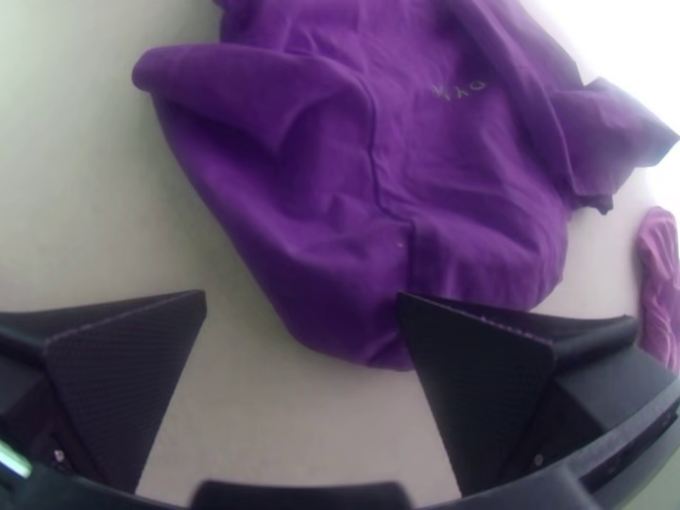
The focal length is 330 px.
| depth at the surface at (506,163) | 16 centimetres |
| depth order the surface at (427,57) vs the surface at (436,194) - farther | the surface at (427,57) |
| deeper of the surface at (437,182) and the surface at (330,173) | the surface at (437,182) |
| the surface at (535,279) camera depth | 13 centimetres |
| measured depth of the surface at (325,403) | 15 centimetres |
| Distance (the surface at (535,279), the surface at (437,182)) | 6 centimetres |
